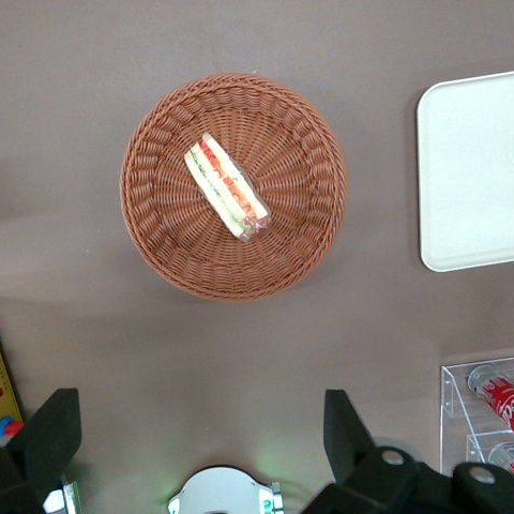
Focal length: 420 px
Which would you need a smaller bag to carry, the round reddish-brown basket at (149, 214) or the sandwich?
the sandwich

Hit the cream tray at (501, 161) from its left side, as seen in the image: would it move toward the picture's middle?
no

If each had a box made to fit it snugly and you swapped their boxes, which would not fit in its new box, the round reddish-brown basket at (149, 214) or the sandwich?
the round reddish-brown basket

